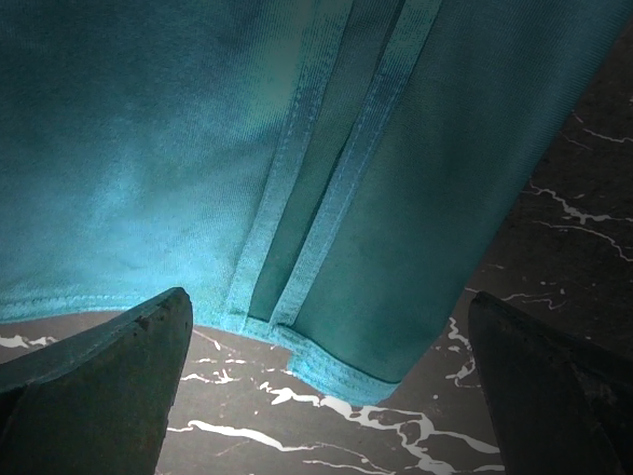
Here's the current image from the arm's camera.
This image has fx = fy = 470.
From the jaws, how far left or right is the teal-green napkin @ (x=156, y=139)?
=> Left 5.3 cm.
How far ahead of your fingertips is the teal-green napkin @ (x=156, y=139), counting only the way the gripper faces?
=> 3.5 cm.
